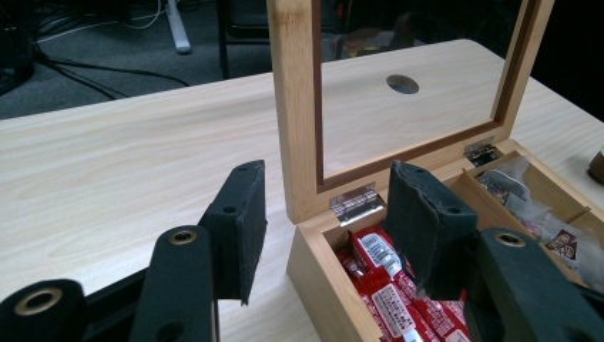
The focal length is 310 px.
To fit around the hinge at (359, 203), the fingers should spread 0.019 m.
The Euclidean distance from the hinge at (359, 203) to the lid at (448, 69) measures 0.115 m.
